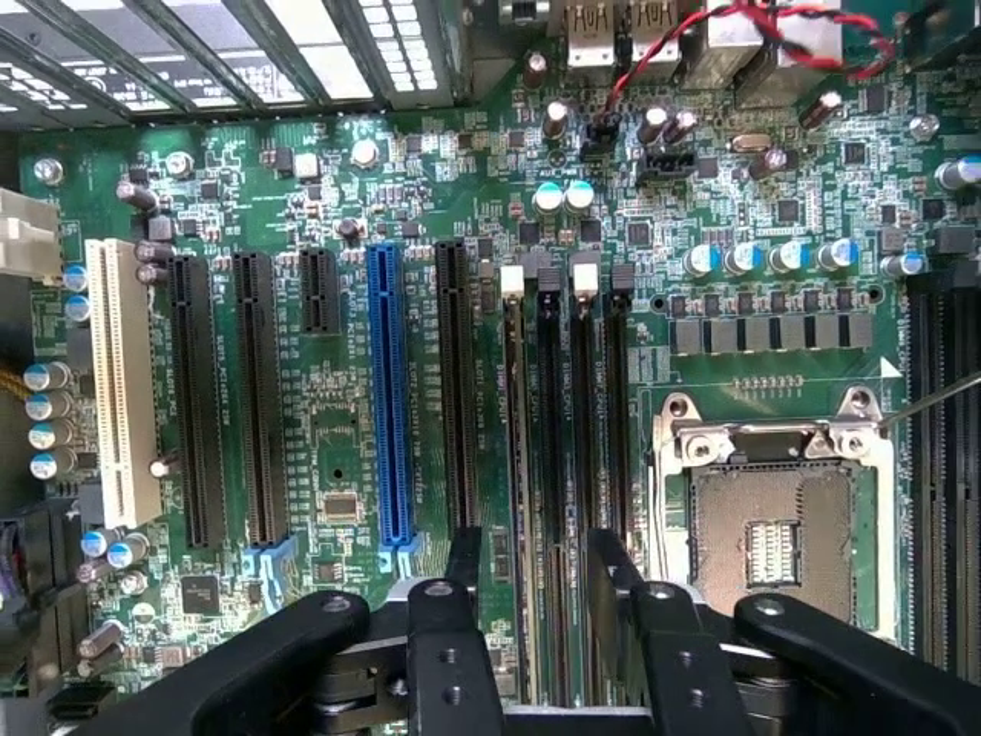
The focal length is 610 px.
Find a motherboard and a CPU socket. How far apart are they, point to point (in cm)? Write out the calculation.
Motherboard: at (339, 445), depth ~ 19.1 cm
CPU socket: at (774, 537), depth ~ 18.7 cm
Gap in the image plane ~ 13.9 cm
Depth gap = 19.1 - 18.7 = 0.4 cm
Straight-line distance = sqrt(gap in the image plane**2 + depth gap**2) = sqrt(13.9**2 + 0.4**2) = 13.9 cm
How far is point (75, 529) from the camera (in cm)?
18.9
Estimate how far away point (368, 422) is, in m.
0.191
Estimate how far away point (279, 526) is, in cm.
18.9
